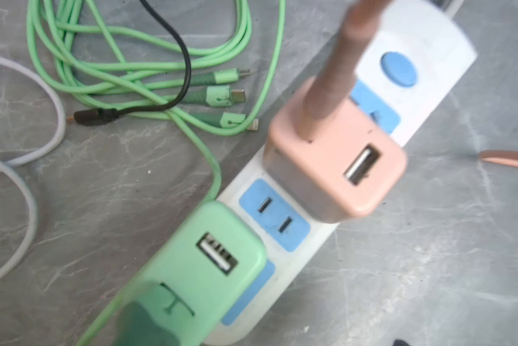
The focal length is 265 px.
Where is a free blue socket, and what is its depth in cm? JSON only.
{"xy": [274, 214], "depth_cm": 12.6}
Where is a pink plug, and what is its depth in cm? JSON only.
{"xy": [338, 165], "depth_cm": 7.9}
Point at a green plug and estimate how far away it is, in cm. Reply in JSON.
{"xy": [211, 275], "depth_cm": 7.6}
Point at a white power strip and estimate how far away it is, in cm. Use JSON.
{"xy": [424, 25], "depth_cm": 13.3}
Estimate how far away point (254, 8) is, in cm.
16.3
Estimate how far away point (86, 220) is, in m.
0.152
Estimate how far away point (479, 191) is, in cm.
15.3
